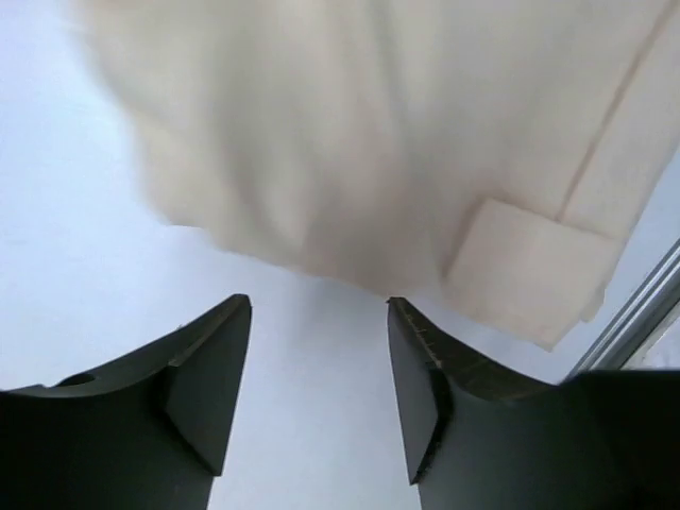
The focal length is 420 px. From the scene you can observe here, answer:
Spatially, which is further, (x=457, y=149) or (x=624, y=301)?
(x=624, y=301)

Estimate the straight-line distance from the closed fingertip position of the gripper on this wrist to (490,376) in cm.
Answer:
8.0

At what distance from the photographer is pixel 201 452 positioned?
3.85 inches

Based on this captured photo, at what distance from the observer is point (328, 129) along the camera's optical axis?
21.7 cm

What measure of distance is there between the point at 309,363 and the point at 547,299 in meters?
0.157

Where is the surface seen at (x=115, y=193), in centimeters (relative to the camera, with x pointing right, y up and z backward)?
(-12.3, 3.7, -23.6)

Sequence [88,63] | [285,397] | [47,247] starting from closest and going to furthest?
[88,63] < [47,247] < [285,397]

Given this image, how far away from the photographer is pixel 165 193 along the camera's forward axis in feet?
0.779

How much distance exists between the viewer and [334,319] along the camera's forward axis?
0.270 metres

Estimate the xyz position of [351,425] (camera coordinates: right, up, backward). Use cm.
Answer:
(1.4, -12.1, -30.3)

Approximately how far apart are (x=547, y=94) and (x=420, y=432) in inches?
7.95

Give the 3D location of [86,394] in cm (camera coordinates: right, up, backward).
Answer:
(-3.5, -2.0, -6.0)

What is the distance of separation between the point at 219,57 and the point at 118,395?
0.190 m

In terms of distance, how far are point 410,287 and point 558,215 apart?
99mm

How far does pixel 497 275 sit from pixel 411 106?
0.390ft

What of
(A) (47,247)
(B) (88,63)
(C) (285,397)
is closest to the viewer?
(B) (88,63)

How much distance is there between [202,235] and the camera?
247mm

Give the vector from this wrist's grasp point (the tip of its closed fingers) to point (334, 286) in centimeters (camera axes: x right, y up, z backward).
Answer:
(0.7, 0.0, -11.2)

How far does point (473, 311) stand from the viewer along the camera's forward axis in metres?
0.270

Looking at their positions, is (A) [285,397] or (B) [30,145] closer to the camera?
(B) [30,145]

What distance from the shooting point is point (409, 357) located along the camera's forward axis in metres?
0.105

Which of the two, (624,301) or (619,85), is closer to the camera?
(619,85)

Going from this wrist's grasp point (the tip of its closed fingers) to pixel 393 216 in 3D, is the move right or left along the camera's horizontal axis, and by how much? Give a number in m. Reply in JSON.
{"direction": "right", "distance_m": 0.041}

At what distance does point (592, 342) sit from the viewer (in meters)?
0.285

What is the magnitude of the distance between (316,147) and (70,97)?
0.132m

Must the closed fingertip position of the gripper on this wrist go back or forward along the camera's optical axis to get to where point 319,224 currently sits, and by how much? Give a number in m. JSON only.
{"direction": "forward", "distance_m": 0.094}

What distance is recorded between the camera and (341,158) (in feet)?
0.732
